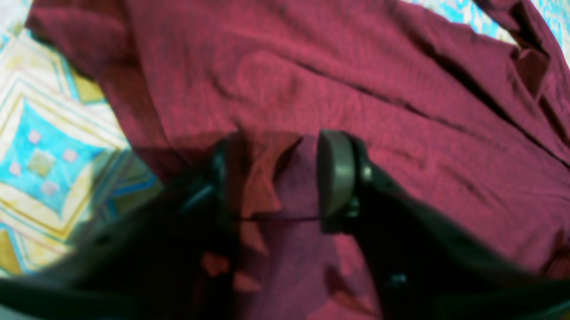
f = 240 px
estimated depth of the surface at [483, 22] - 189mm
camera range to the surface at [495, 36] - 192mm
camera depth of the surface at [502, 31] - 197mm
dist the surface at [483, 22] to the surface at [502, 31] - 24mm
